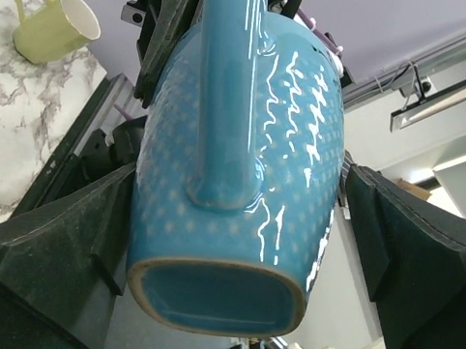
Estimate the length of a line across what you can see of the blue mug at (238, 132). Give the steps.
Actual span ≈ 6.9 cm
Opposite edges: (147, 116), (344, 151)
Apparent span = √((344 − 147)² + (151 − 116)²) = 200 px
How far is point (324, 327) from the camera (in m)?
2.580
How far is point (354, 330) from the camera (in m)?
2.501
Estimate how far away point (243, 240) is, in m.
0.094
